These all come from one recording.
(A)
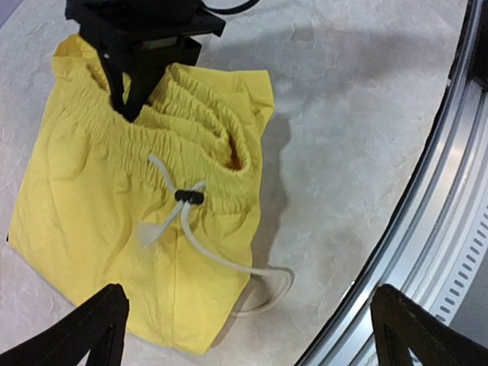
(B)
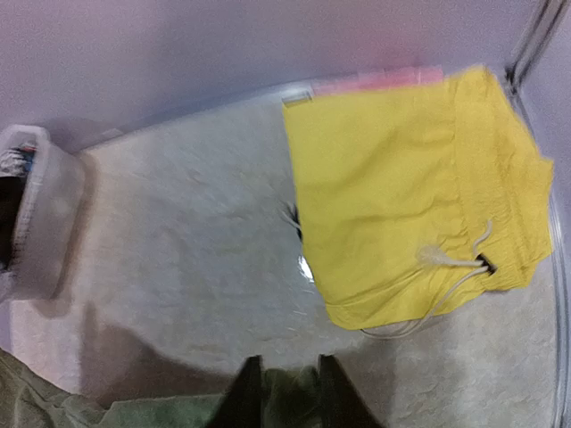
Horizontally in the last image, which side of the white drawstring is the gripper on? left
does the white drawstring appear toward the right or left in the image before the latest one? left
